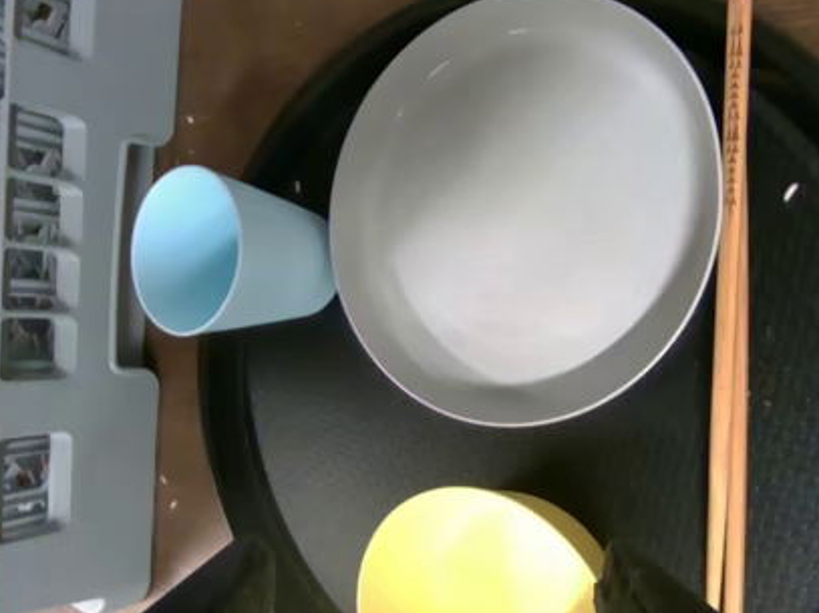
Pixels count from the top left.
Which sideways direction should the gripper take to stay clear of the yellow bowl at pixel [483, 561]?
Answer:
left
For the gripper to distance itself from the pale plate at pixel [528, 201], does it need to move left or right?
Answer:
left
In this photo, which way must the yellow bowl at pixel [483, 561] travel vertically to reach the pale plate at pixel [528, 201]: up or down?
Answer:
up
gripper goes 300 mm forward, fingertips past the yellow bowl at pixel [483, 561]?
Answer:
yes
